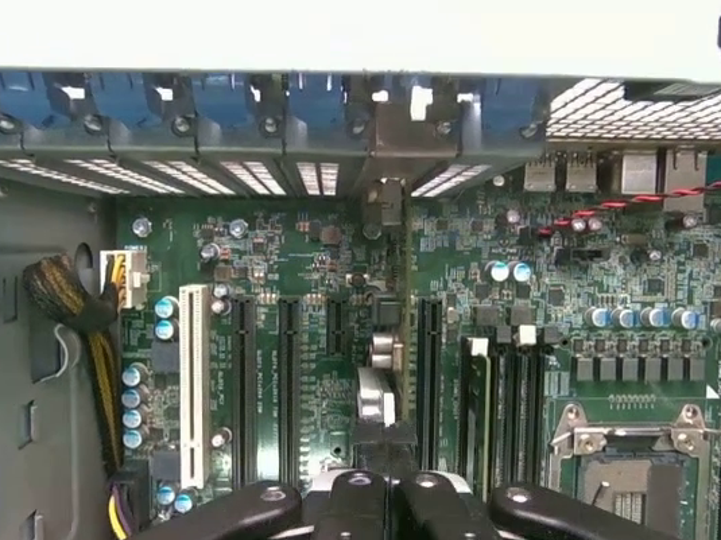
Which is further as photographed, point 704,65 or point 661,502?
point 661,502

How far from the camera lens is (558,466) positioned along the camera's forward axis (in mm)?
243

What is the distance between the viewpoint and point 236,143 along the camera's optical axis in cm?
12.5

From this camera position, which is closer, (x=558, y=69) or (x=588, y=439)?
(x=558, y=69)

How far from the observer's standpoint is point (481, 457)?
238 mm

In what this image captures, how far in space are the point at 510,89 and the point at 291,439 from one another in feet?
0.588

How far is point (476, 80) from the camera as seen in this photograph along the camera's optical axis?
0.119 metres

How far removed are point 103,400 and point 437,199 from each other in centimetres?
16.8

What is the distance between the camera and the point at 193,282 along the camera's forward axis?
0.764 feet

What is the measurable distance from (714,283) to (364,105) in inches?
8.19

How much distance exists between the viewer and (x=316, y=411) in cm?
23.7

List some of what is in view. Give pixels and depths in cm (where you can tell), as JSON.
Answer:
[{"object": "gpu", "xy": [391, 354]}, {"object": "motherboard", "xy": [594, 299], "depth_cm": 24.2}]

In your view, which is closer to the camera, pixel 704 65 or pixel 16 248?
pixel 704 65

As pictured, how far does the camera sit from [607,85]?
5.53 inches

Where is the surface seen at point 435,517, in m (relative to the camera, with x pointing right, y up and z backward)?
(0.014, -0.045, -0.096)

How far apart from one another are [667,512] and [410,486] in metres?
0.199

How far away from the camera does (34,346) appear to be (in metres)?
0.177

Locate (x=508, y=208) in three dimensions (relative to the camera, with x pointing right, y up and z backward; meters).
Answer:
(0.066, 0.028, -0.239)
